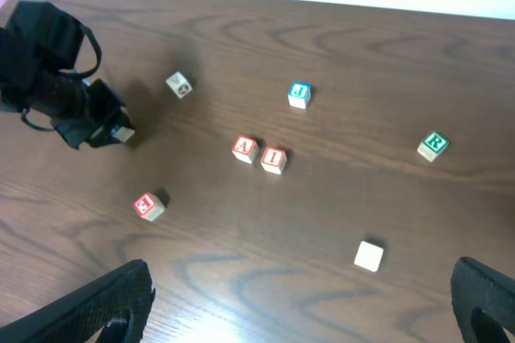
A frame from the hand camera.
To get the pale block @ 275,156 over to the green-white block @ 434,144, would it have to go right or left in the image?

right

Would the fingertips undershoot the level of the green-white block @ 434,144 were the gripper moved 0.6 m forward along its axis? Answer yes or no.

no

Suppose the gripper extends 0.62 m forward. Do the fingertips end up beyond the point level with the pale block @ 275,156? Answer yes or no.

yes

